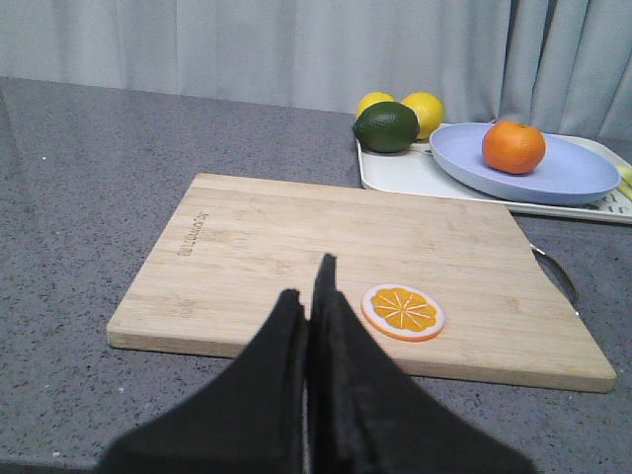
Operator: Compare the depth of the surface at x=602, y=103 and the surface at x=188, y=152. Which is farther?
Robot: surface at x=602, y=103
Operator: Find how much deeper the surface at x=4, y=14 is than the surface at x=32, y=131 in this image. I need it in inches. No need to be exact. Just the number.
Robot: 5
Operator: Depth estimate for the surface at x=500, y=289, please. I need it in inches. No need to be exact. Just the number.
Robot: 15
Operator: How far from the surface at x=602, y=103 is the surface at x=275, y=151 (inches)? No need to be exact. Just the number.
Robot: 22
